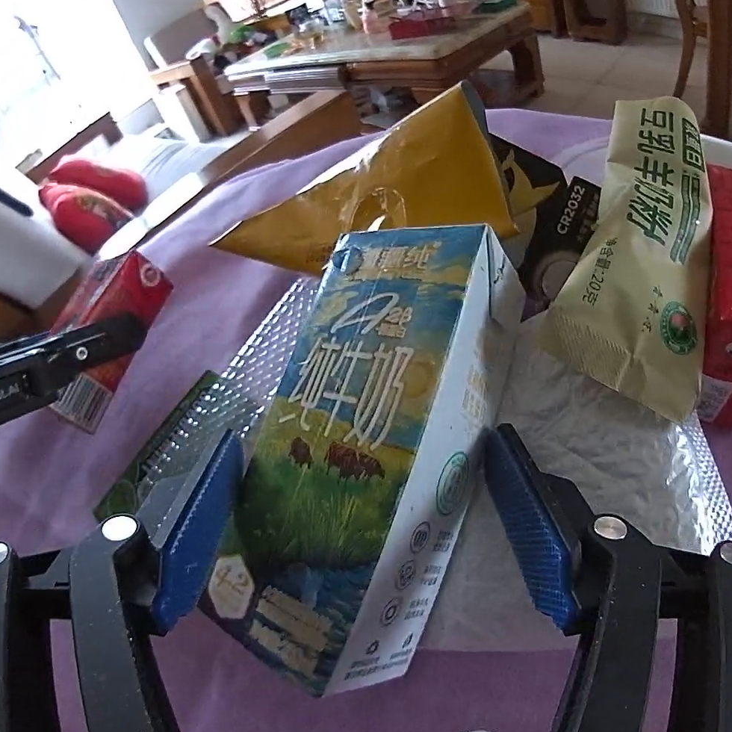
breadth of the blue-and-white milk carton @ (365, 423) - 5.7 centimetres
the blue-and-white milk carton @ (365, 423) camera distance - 10.0 centimetres
